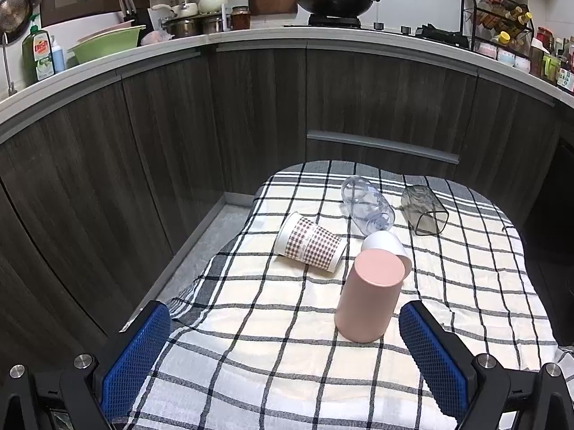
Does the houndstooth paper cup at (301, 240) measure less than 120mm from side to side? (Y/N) Y
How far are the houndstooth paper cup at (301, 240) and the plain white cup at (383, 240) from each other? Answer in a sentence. It's about 118mm.
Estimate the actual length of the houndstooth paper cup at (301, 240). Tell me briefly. Around 94mm long.
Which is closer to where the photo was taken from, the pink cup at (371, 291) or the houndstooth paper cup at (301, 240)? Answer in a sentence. The closer one is the pink cup.
